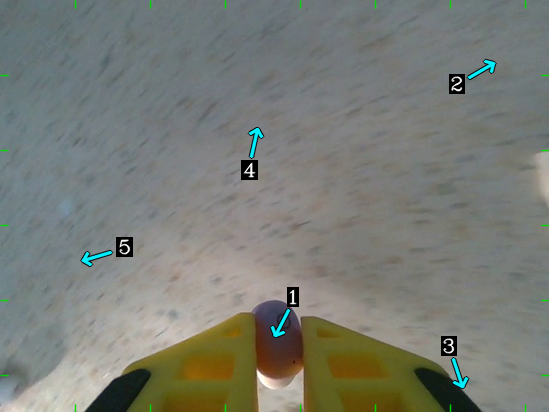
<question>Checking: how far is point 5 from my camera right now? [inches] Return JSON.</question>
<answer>{"value_in": 6.2}</answer>
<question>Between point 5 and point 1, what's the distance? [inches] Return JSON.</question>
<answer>{"value_in": 4.5}</answer>
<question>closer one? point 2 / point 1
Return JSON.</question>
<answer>{"value": "point 1"}</answer>
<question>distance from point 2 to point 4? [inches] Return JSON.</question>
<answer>{"value_in": 3.5}</answer>
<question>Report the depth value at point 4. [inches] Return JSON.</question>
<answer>{"value_in": 5.4}</answer>
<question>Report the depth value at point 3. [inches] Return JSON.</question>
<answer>{"value_in": 4.9}</answer>
